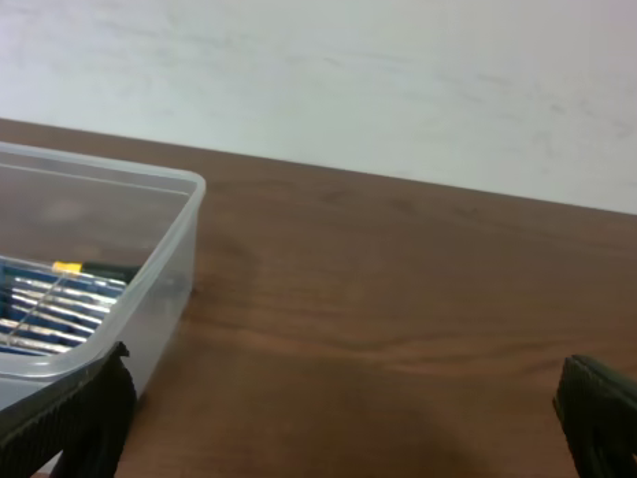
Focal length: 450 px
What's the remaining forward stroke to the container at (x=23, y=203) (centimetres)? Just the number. 23.0
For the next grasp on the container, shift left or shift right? left
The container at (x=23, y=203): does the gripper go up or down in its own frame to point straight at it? down
